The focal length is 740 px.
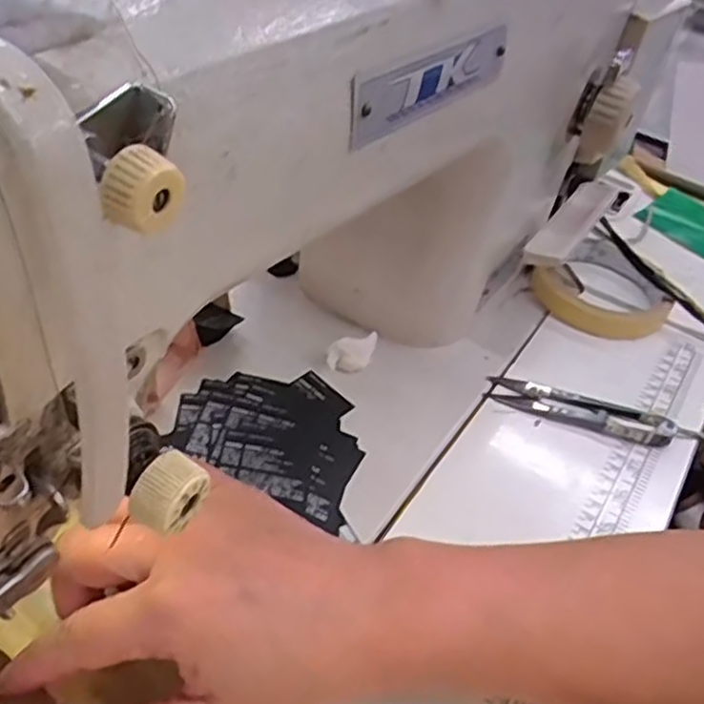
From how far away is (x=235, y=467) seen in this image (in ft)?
1.13

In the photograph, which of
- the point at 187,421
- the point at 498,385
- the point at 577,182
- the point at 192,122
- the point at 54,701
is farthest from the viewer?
the point at 577,182

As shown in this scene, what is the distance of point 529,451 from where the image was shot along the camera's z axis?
38.8cm

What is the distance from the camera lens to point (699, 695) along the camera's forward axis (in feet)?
0.89

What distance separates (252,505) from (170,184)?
0.549ft

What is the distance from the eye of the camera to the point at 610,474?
382 mm

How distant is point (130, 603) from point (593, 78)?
0.35 m

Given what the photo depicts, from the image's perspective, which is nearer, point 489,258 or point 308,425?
point 308,425

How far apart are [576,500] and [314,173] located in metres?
0.24

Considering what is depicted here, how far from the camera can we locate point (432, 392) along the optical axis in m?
0.42

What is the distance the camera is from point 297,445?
1.183ft

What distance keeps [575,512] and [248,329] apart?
202mm

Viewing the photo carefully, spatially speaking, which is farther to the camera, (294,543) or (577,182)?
(577,182)

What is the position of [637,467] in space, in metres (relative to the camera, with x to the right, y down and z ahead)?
(0.151, 0.061, 0.389)

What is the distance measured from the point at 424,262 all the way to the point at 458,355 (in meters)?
0.07

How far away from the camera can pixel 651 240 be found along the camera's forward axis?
0.56 meters

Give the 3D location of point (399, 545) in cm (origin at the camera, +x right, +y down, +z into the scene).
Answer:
(1.8, 7.3, 27.9)

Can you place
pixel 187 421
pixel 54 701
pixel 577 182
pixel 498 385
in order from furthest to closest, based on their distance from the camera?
pixel 577 182 > pixel 498 385 > pixel 187 421 > pixel 54 701

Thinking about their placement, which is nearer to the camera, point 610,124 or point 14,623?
point 14,623

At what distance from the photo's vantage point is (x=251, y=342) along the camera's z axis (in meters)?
0.42

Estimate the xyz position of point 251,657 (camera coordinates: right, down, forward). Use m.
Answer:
(-0.032, 0.097, 0.234)

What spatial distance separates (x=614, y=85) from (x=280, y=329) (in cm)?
22.3

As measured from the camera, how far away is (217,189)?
0.18 m
